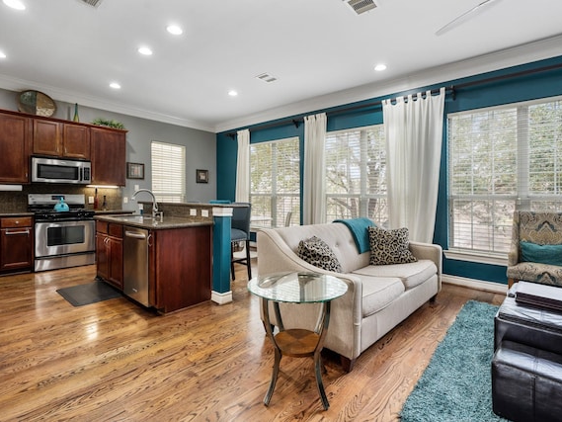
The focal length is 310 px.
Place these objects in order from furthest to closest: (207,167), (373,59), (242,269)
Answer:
(207,167) → (242,269) → (373,59)

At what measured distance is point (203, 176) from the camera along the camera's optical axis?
7141mm

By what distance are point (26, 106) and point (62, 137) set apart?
62 centimetres

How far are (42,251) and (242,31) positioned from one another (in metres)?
4.24

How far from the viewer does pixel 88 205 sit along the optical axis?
5.46m

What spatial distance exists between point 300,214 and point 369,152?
66.0 inches

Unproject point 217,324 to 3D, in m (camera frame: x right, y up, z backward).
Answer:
(-0.58, -1.04, -2.79)

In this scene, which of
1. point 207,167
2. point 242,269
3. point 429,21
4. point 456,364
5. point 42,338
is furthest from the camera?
point 207,167

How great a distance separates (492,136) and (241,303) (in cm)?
362

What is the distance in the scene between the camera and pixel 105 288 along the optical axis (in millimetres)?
3834

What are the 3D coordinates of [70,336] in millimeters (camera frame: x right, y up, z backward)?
(-1732, -1033, -2525)

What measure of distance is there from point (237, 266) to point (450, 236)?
10.5ft

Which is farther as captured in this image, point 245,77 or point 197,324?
point 245,77

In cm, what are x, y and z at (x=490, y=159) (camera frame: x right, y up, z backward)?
(259, 64, -378)

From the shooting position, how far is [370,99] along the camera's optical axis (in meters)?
4.78

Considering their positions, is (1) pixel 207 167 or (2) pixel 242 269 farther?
(1) pixel 207 167

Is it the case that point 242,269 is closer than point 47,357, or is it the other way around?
point 47,357

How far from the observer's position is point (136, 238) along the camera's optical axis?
10.2 ft

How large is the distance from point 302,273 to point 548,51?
3.76 metres

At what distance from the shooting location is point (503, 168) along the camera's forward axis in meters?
3.70

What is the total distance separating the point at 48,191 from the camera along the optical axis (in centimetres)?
504

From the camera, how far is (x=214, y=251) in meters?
3.33

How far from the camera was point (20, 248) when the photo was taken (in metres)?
4.43
